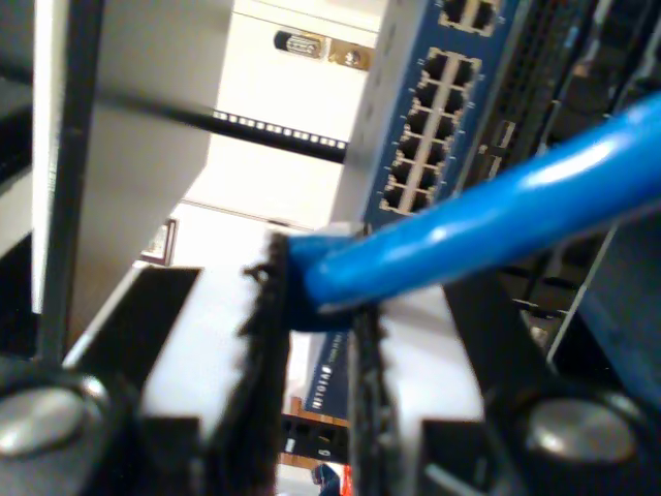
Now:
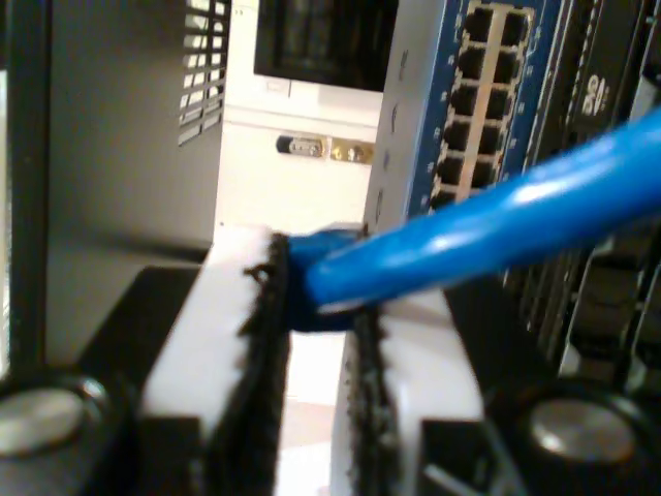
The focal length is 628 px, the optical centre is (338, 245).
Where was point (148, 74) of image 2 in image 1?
out of view
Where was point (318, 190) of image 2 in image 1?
[313, 92]
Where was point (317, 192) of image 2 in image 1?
[311, 94]
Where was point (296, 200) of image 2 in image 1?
[290, 101]
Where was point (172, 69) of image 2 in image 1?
out of view
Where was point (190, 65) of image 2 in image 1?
out of view
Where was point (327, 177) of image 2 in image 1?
[323, 79]
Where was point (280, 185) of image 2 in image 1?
[274, 83]
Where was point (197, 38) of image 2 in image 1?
out of view
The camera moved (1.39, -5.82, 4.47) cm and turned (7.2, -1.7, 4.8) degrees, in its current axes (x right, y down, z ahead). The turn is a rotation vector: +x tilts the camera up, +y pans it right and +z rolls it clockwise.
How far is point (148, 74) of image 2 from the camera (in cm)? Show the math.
Match in image 1: out of view, so can't triangulate
Estimated depth ≈ 38.6 cm
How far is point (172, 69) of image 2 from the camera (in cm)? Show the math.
Match in image 1: out of view, so can't triangulate
Estimated depth ≈ 43.7 cm
